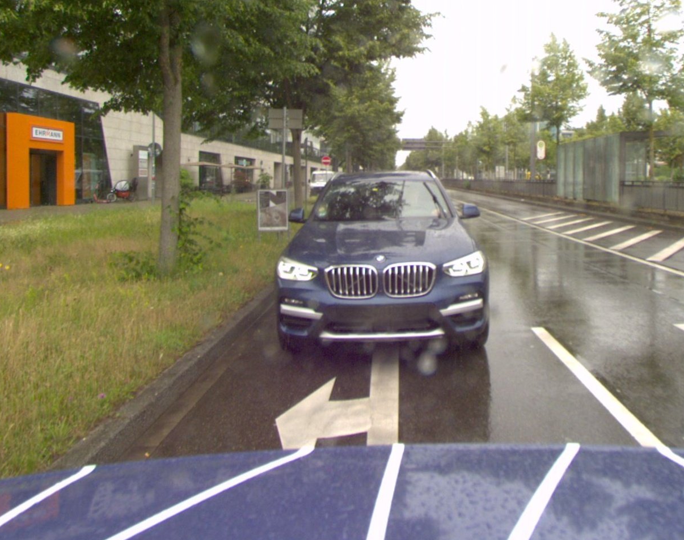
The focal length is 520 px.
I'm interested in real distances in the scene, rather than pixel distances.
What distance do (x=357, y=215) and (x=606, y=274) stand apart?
471 centimetres

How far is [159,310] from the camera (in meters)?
6.00

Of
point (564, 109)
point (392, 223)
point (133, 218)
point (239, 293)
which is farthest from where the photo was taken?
point (564, 109)

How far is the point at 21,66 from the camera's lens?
8.13 meters

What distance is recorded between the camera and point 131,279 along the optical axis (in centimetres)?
795

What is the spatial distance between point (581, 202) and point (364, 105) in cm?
1771

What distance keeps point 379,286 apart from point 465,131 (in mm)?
53933

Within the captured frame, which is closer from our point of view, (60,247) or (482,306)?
(482,306)

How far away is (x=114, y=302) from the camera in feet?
20.3

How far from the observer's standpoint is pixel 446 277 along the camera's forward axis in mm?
4036

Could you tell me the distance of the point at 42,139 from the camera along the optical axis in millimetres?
24024

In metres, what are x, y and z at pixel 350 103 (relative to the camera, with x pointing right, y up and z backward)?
(0.70, 10.88, -32.62)

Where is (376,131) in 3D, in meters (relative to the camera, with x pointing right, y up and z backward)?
(2.47, 9.40, -33.86)

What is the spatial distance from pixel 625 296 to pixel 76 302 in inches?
272

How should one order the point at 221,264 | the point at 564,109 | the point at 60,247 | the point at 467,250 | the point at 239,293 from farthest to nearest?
the point at 564,109, the point at 60,247, the point at 221,264, the point at 239,293, the point at 467,250

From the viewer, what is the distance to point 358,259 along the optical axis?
4.32m

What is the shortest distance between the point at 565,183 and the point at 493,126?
72.6 ft

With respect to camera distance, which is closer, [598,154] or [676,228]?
[676,228]

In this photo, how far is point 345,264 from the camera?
429 centimetres

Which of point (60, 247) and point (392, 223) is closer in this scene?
point (392, 223)

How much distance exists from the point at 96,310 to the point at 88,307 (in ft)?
0.50

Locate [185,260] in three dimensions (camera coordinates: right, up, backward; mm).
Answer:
(-2140, 170, -7638)

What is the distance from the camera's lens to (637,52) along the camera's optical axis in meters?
14.4
